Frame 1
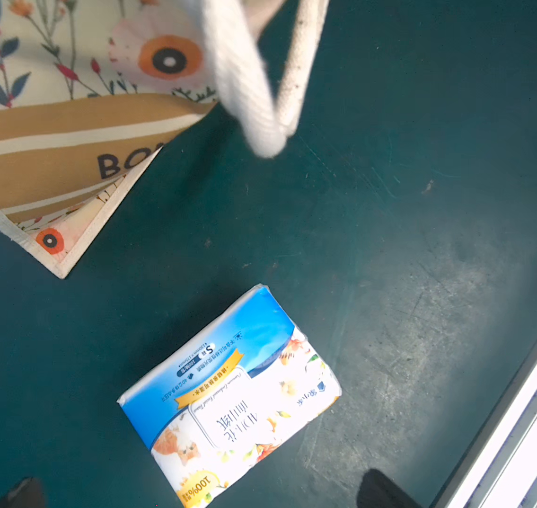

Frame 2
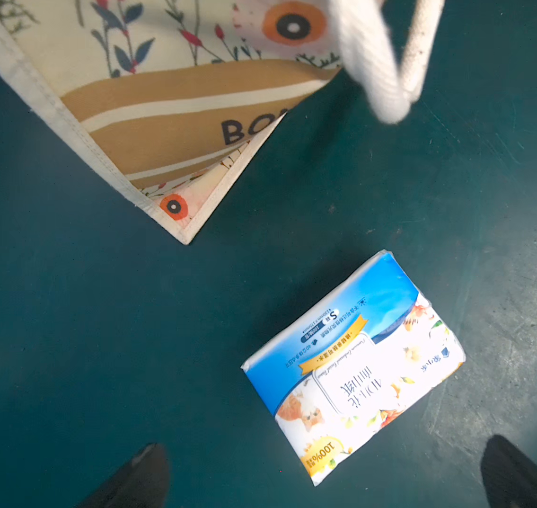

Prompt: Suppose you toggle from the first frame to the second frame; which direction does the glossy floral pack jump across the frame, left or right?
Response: right

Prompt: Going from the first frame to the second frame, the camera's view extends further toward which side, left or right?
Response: left

